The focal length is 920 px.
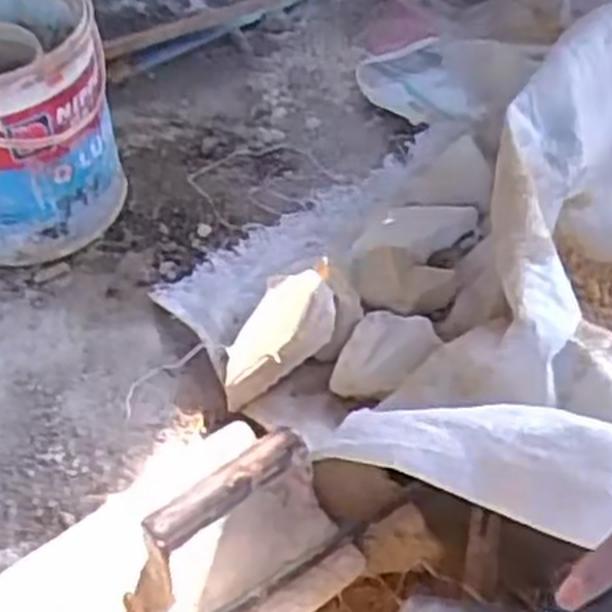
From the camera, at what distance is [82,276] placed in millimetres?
785

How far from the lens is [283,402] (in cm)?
69.1

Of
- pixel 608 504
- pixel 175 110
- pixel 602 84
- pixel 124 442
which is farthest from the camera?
pixel 175 110

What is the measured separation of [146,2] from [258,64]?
133 millimetres

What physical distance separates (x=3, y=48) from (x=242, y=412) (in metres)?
0.357

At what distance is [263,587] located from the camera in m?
0.555

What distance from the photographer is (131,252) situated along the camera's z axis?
2.648 ft

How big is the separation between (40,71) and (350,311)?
0.285m

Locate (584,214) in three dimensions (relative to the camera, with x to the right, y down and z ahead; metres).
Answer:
(0.235, -0.078, 0.766)

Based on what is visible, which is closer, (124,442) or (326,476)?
(326,476)

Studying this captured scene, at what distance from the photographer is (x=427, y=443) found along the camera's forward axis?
1.800 ft

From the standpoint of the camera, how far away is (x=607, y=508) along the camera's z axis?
0.498m

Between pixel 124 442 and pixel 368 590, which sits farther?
pixel 124 442

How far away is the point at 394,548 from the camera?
58.2cm

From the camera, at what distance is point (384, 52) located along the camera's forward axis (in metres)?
0.968

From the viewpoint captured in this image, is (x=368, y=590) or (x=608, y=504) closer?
(x=608, y=504)

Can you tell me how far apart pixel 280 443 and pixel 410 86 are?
518mm

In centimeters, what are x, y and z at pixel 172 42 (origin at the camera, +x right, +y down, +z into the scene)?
(-14.0, -27.8, 97.0)

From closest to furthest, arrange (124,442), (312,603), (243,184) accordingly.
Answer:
(312,603), (124,442), (243,184)

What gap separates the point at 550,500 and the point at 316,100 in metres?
0.566

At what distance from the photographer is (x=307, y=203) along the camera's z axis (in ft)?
2.718

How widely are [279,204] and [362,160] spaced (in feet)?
0.350

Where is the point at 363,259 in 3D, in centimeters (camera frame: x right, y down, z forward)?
(4.6, -3.7, 73.2)
